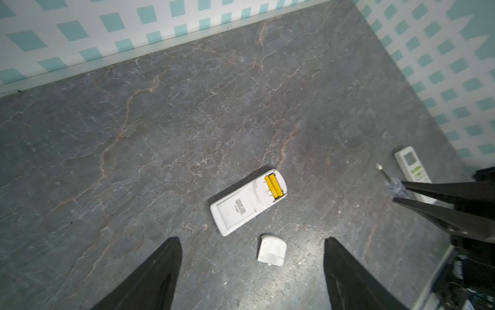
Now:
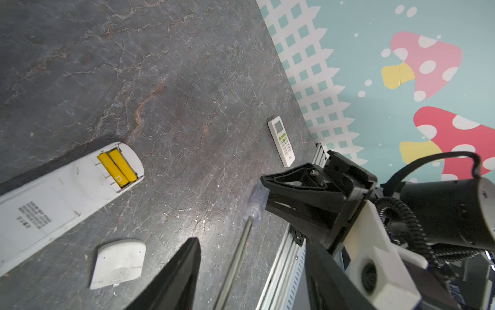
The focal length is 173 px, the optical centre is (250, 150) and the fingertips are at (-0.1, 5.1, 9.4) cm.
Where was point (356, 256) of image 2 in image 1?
out of view
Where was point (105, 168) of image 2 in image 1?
[267, 185]
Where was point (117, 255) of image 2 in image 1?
[271, 244]
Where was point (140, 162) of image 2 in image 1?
[285, 184]
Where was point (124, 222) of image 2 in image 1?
[274, 223]
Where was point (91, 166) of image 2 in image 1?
[262, 183]
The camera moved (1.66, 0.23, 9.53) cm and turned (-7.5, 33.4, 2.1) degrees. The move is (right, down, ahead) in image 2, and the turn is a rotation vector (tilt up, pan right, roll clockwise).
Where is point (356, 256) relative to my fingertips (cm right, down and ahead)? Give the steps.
Match in image 1: out of view, so can't triangulate
Depth ≈ 13.8 cm
Right of the camera ≈ 8.5 cm
Down from the camera ≈ 8.0 cm
From the fingertips = (right, down, depth) - fingertips = (8.5, 8.0, 13.8) - (-0.1, 5.1, 9.4) = (8.6, 2.9, 4.4) cm
Would the fingertips close on that exact spot? no
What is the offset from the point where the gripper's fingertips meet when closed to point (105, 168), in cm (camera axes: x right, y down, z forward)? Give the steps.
Match in image 1: (267, 185)
Lens distortion: small
Without the rotation = (267, 185) rotated by (7.5, -33.4, -2.1) degrees = (160, 165)
Shift in x = 160 - 105 = 55 px
Pixels from centre = 160 - 250 = -90 px
Depth = (focal length * move right - pixels from centre * move ahead) / shift = (173 * 1.66 - (-90) * 9.53) / 55 = (287.18 - (-857.7)) / 55 = 1144.88 / 55 = 20.8 cm
Right of the camera = (x - centre x) * depth / focal length = (105 - 250) * 20.8 / 173 = -17.4 cm
Down from the camera = (y - centre y) * depth / focal length = (168 - 150) * 20.8 / 173 = 2.2 cm
From the fingertips = (right, down, depth) - fingertips = (-17.4, 2.2, 20.8) - (-0.1, 5.1, 9.4) = (-17.3, -2.9, 11.4) cm
Would the fingertips close on that exact spot? no
